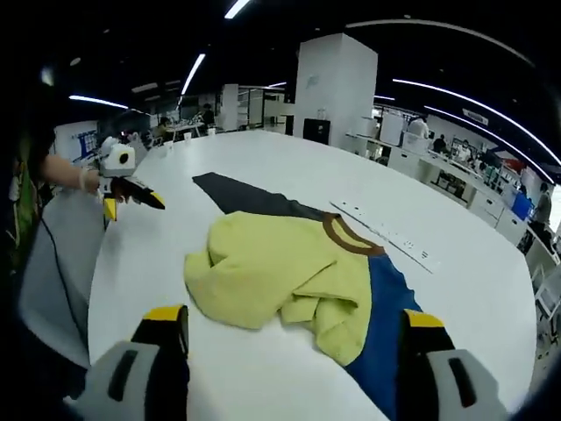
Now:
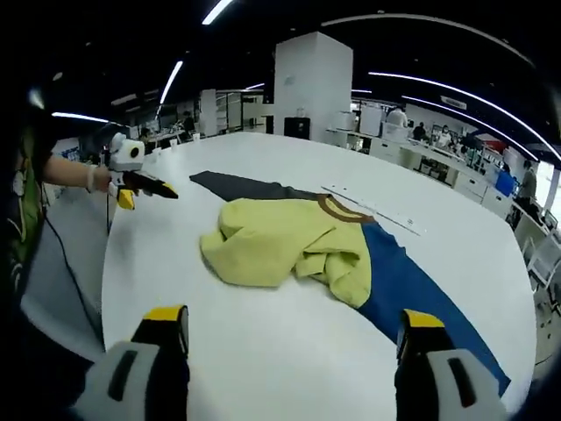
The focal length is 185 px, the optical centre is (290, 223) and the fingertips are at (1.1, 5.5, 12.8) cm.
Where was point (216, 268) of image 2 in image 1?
[195, 298]
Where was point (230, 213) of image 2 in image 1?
[223, 231]
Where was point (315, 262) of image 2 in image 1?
[304, 307]
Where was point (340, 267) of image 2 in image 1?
[333, 314]
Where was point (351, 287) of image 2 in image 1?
[341, 340]
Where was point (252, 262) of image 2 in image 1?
[235, 297]
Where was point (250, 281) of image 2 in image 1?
[230, 318]
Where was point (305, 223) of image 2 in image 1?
[303, 252]
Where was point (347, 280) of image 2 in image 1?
[339, 331]
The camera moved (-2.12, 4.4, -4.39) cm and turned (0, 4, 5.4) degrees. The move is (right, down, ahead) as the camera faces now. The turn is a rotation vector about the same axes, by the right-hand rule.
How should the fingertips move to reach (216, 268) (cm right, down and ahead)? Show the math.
Same point in image 1: (195, 298)
Lens distortion: too large to triangulate
Depth by eye ≈ 23.7 cm
Right of the camera ≈ -10.4 cm
Down from the camera ≈ 6.2 cm
From the fingertips = (right, down, depth) - fingertips = (-10.4, 6.2, 23.7) - (1.1, 5.5, 12.8) = (-11.5, 0.7, 10.9) cm
Between the fingers? no
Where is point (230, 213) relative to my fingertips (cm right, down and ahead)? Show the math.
Same point in image 1: (223, 231)
Lens distortion: small
Without the rotation = (223, 231) rotated by (0, -4, -5.4) degrees = (209, 238)
Shift in y = 238 - 213 = 25 px
Pixels from centre = 238 - 223 = 15 px
Depth = (focal length * move down - pixels from centre * move ahead) / shift = (185 * 4.4 - 15 * (-4.39)) / 25 = (814 - (-65.85)) / 25 = 879.85 / 25 = 35.2 cm
Right of the camera ≈ -11.8 cm
Down from the camera ≈ -2.0 cm
From the fingertips = (right, down, depth) - fingertips = (-11.8, -2.0, 35.2) - (1.1, 5.5, 12.8) = (-12.9, -7.5, 22.4) cm
Between the fingers? no
